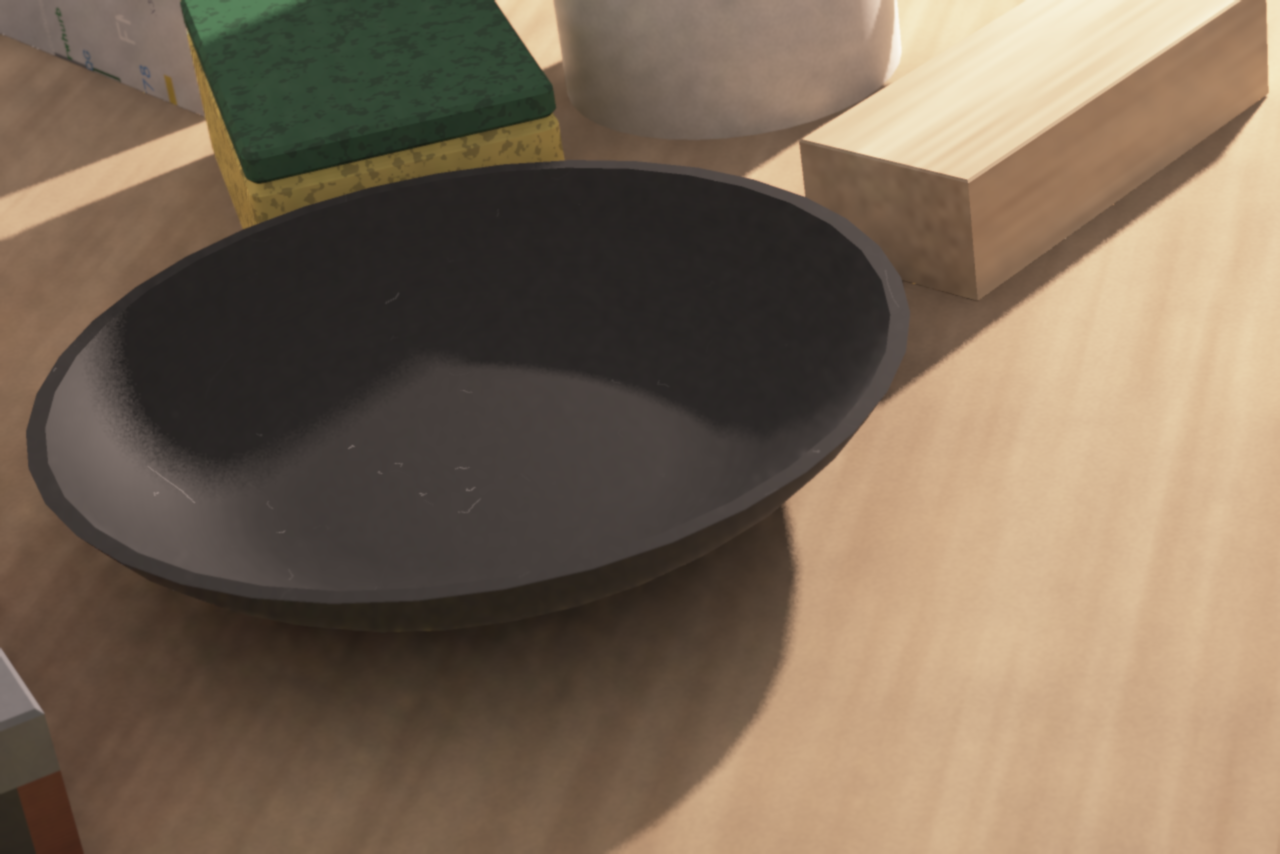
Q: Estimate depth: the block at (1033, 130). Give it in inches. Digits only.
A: 19.5
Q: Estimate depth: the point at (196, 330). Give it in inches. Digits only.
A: 19.1
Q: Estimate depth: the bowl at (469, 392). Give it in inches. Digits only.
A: 19.0
